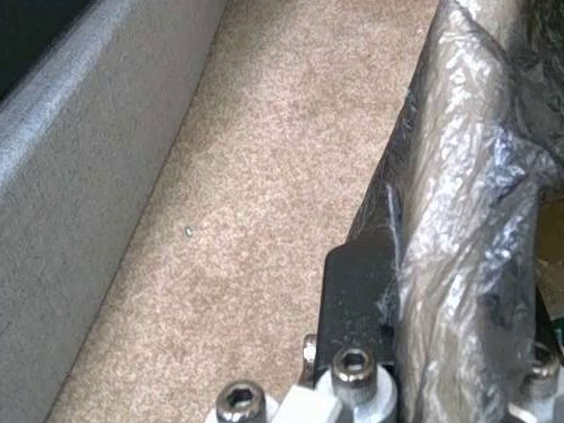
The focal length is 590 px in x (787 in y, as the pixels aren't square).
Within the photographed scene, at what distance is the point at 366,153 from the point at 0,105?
1.196 ft

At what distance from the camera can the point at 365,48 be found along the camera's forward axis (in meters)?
0.80

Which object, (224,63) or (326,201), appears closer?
(326,201)

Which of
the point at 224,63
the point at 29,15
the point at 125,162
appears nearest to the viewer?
the point at 29,15

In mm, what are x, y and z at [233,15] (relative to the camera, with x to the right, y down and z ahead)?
(-67, -214, 874)

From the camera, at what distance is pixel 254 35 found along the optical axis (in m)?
0.84

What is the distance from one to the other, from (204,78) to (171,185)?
6.11 inches

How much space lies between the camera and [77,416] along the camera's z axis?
21.21 inches

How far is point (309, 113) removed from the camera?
733 millimetres

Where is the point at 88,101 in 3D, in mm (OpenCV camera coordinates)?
(-167, -73, 548)

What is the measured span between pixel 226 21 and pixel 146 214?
0.976 ft

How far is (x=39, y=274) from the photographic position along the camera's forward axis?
1.677 feet

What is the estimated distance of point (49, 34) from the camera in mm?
522

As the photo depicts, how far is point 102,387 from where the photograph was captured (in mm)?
553

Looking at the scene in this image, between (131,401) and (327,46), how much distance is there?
1.447ft

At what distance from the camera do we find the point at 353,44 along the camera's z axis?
0.81 metres

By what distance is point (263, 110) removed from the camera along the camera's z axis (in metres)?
0.75

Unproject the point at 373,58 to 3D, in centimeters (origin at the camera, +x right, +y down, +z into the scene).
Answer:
(12.4, -15.4, 78.5)

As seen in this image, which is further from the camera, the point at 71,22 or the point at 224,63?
the point at 224,63

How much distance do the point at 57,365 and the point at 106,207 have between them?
11.6cm

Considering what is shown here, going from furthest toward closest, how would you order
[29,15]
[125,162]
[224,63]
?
1. [224,63]
2. [125,162]
3. [29,15]

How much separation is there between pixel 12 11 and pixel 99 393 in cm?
24.8
